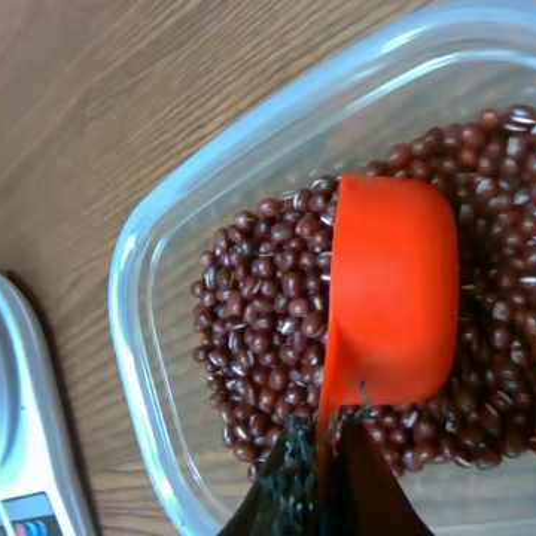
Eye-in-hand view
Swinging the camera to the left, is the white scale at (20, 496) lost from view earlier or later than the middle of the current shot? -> later
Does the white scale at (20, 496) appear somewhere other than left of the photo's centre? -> no
